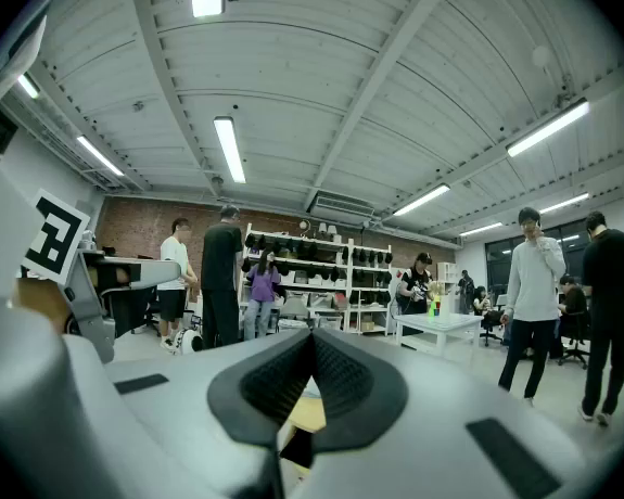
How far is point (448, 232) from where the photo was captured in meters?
4.370

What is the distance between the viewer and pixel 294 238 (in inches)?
120.62

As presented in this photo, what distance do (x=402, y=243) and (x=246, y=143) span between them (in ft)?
15.131

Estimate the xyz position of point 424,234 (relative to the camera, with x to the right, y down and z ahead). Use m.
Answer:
(3.624, -0.466, 4.675)

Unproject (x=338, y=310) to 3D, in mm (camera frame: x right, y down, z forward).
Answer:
(487, 1149, 2957)

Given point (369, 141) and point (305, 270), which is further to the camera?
point (305, 270)

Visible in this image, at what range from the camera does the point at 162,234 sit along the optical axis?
3.111 meters

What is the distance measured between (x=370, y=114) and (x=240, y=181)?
214.1cm

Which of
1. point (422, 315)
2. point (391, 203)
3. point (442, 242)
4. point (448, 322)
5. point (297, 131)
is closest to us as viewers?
point (448, 322)

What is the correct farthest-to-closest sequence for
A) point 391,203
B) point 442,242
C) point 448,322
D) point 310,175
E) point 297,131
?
point 442,242, point 391,203, point 310,175, point 297,131, point 448,322

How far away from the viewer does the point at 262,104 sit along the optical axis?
1.486m

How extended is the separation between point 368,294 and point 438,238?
372.7cm

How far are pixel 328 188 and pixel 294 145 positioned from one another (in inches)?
45.37

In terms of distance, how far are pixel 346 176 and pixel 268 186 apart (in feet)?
5.369

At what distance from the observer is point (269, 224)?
3725 millimetres

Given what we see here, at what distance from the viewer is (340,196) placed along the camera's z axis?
3279 mm

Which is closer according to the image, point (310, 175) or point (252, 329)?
point (252, 329)

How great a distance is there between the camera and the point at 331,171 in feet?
8.916

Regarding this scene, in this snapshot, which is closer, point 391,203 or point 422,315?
point 422,315

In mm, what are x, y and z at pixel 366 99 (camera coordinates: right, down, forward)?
(509, -1410, 1178)

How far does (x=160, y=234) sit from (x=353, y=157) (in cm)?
446.9

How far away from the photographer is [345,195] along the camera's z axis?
121.32 inches

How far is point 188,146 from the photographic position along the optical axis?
1.850 m
